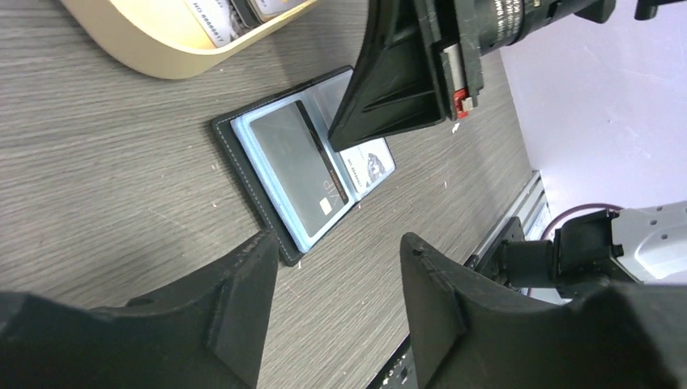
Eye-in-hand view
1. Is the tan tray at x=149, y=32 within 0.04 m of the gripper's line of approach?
no
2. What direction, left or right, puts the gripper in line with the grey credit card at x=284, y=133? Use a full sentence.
With respect to the fingers, the grey credit card is located on the left.
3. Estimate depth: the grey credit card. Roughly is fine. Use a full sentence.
From the viewpoint of this photo, the grey credit card is 0.23 m away.
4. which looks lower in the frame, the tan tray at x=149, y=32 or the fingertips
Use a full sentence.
In the frame, the fingertips appear lower than the tan tray at x=149, y=32.
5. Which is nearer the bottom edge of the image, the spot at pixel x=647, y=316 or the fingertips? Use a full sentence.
The spot at pixel x=647, y=316 is closer to the bottom edge than the fingertips.
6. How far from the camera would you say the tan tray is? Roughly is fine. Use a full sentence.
The range from the camera to the tan tray is 0.15 m.
